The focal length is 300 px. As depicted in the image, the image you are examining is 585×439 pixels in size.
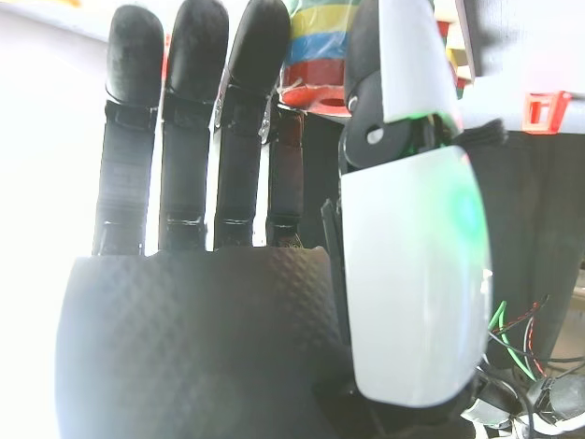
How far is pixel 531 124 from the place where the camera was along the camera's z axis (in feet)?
1.10

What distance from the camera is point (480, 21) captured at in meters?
0.17

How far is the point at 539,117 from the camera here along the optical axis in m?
0.33

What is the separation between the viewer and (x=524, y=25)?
0.572 feet

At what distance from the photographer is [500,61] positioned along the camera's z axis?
23.4 centimetres

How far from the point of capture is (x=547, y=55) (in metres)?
0.21

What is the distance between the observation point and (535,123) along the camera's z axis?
336 mm

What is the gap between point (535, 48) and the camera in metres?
0.20
